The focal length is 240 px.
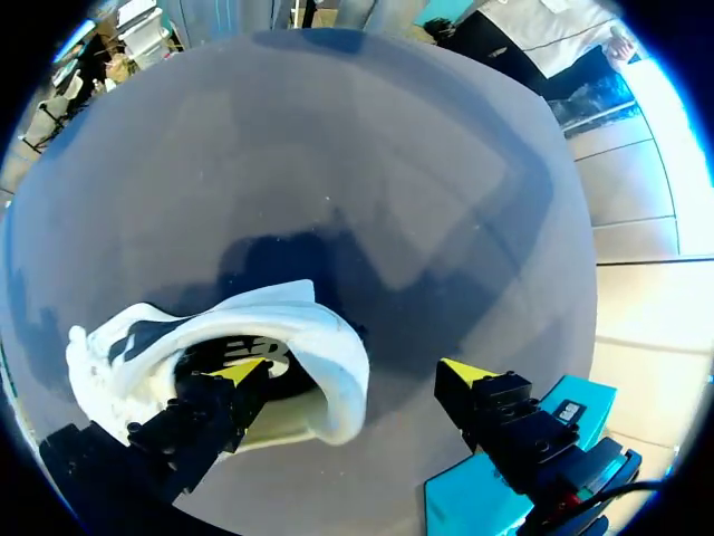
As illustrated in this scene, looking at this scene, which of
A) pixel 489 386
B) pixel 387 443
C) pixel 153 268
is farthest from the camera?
pixel 387 443

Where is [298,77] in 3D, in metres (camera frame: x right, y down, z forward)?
(-0.060, -0.211, 0.183)

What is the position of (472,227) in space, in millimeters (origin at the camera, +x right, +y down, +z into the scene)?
(129, -51, 232)

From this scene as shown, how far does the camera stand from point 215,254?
16.8 cm

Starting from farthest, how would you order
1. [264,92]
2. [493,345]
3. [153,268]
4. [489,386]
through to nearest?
1. [493,345]
2. [264,92]
3. [153,268]
4. [489,386]

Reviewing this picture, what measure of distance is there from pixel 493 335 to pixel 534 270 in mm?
124

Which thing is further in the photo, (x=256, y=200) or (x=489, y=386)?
(x=256, y=200)

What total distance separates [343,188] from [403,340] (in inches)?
5.76

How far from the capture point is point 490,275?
0.24 metres

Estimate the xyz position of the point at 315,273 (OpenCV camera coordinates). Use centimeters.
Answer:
(-3.2, -0.1, 18.9)

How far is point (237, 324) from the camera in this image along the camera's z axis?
0.10 meters

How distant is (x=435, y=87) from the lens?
22.9cm

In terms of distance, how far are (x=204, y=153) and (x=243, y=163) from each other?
0.04 meters

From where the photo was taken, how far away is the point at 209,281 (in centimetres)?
16.6

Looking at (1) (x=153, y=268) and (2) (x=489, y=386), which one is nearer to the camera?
(2) (x=489, y=386)

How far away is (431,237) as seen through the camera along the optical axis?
217mm

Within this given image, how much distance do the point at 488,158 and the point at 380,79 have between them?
0.17 meters

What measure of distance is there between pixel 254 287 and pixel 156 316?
9.7 centimetres

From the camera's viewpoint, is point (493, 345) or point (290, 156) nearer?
point (290, 156)

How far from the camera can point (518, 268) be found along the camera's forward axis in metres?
0.25

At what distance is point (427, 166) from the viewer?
218 mm

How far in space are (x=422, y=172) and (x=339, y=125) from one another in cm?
9.4

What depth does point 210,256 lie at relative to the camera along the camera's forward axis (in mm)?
166
